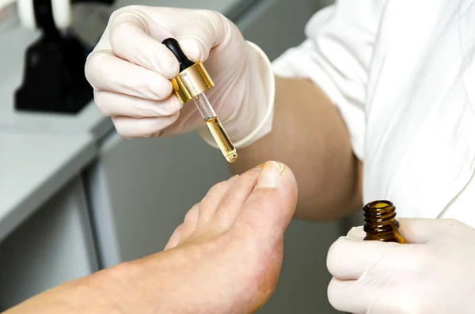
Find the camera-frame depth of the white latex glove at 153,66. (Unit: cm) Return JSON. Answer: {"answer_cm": 62.2}
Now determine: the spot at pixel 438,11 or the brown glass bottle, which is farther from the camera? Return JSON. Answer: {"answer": "spot at pixel 438,11"}
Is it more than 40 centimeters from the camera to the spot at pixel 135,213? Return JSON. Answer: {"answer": true}
